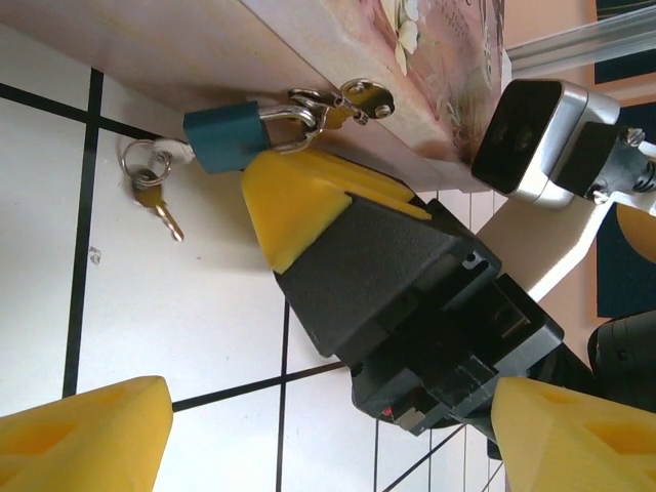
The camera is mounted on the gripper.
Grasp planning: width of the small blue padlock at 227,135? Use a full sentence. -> The span of the small blue padlock at 227,135 from edge to edge is 0.7 in.
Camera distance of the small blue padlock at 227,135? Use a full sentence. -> From the viewpoint of this photo, the small blue padlock at 227,135 is 5.1 in away.
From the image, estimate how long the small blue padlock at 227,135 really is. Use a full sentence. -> End to end, the small blue padlock at 227,135 spans about 1.6 in.
